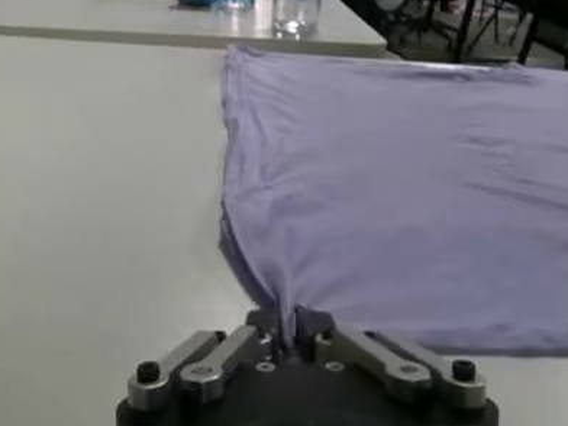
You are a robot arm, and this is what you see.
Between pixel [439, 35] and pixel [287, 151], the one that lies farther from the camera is pixel [439, 35].
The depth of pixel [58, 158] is 33.4 centimeters.
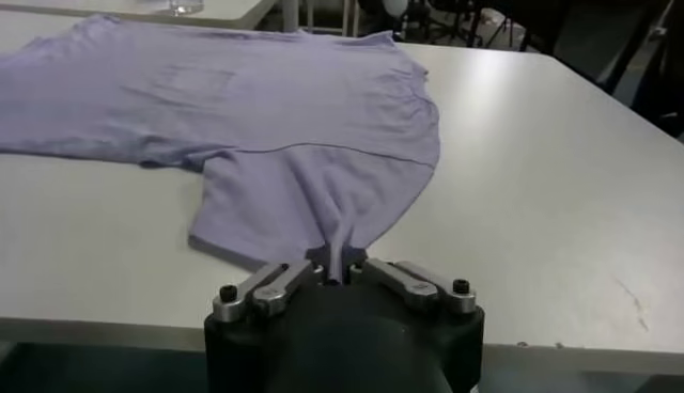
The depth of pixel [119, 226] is 26.5 centimeters.
